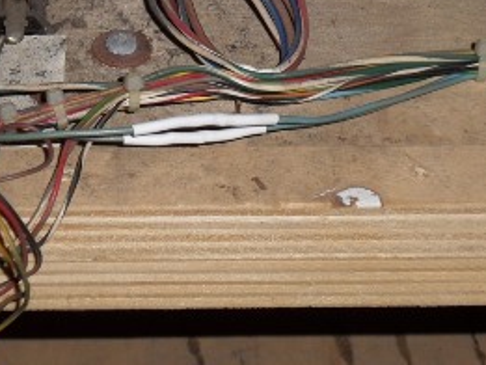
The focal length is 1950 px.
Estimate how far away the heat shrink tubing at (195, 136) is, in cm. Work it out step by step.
Opposite edges: (122, 143), (265, 133)
Physical size ≈ 3.9 cm
Size in pixels = √((265 − 122)² + (143 − 133)²) = 143 px
Depth = focal length × physical size / size in pixels = 1950 × 3.9 / 143 = 53.2 cm
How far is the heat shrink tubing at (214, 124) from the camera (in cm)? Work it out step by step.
Opposite edges: (132, 127), (279, 116)
Physical size ≈ 4.1 cm
Size in pixels = √((279 − 132)² + (127 − 116)²) = 147 px
Depth = focal length × physical size / size in pixels = 1950 × 4.1 / 147 = 54.4 cm
